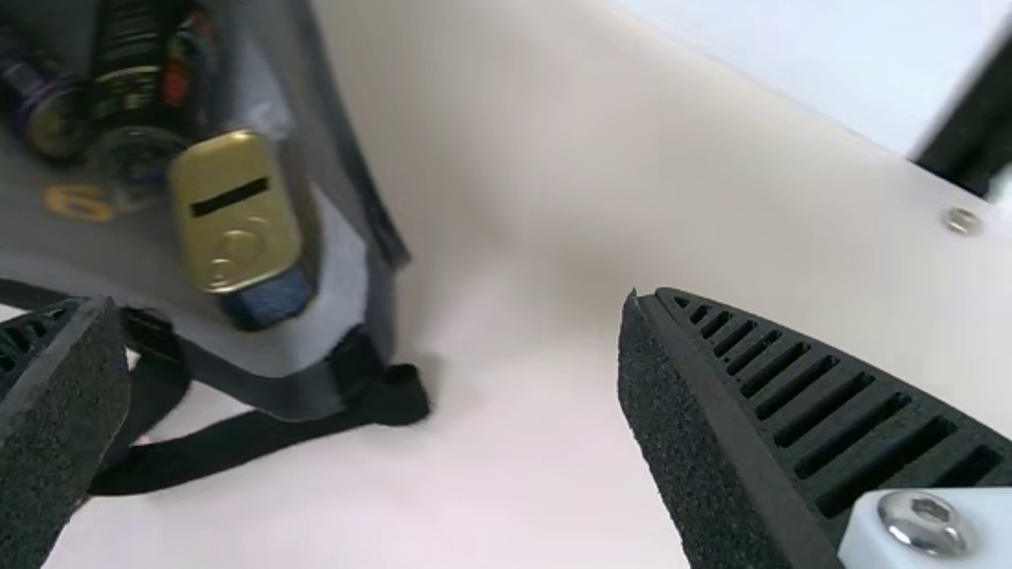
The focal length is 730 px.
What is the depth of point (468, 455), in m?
0.34
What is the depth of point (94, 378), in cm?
10.5
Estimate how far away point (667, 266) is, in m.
0.37
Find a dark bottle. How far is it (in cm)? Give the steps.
Position in the image: (155, 59)
Edge pixels: (92, 69), (214, 69)
Apparent span = 214 - 92 = 122 px
Actual span ~ 6.9 cm
Distance = focal length * actual span / apparent span = 730 * 6.9 / 122 = 41.3 cm
